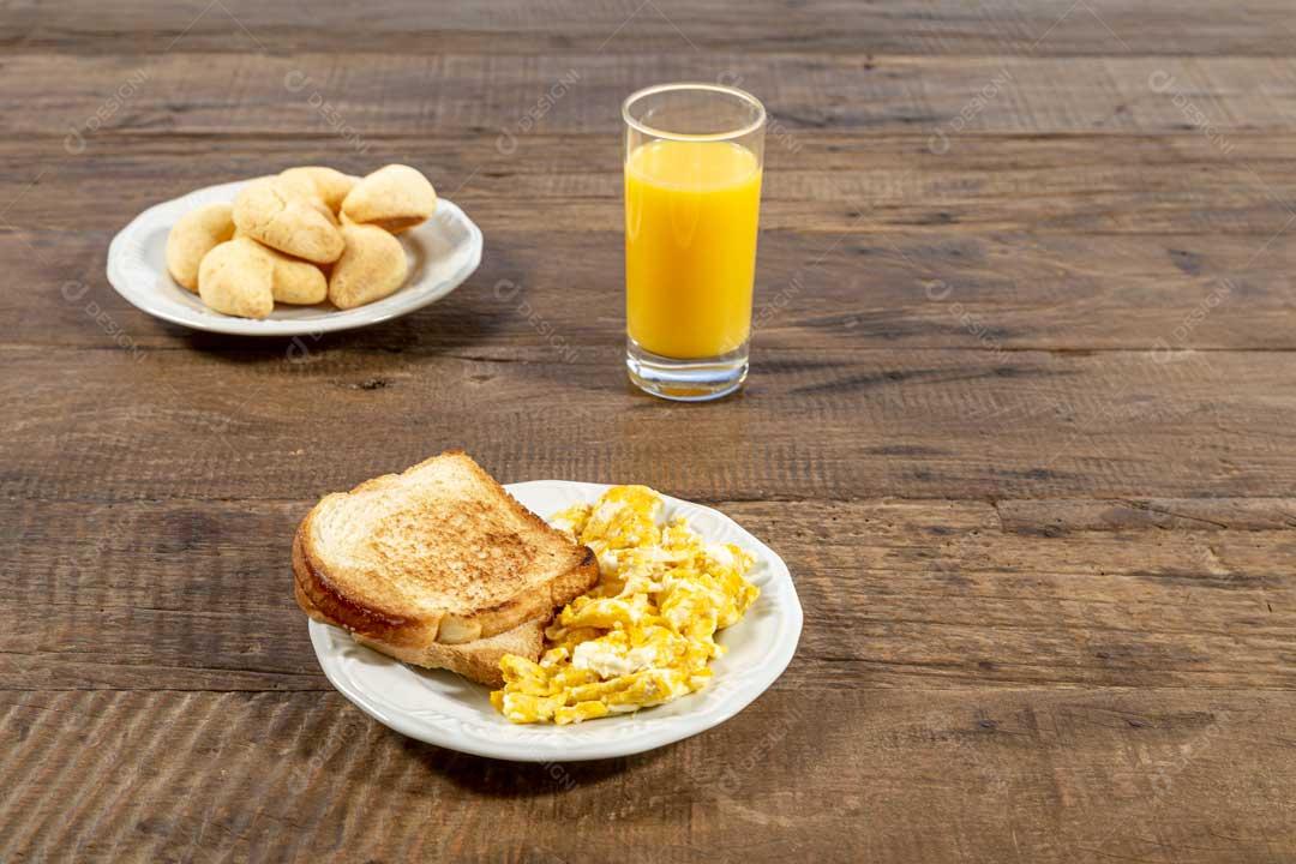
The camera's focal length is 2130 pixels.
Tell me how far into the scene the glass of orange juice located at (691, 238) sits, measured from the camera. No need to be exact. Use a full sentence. The camera depth at the glass of orange juice located at (691, 238) is 101 cm.
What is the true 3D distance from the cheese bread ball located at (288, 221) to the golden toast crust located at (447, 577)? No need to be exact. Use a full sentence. From the cheese bread ball located at (288, 221) to the golden toast crust located at (447, 577) it is 29 cm.
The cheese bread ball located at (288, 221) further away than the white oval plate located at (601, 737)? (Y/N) Y
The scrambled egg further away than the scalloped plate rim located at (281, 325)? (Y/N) N
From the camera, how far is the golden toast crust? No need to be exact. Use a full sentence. The camera depth at the golden toast crust is 85 cm.
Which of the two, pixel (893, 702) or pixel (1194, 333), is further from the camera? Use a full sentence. Between pixel (893, 702) and pixel (1194, 333), the one lying at greater depth is pixel (1194, 333).
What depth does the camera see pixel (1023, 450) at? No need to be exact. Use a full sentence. Pixel (1023, 450) appears at a camera distance of 100 cm.
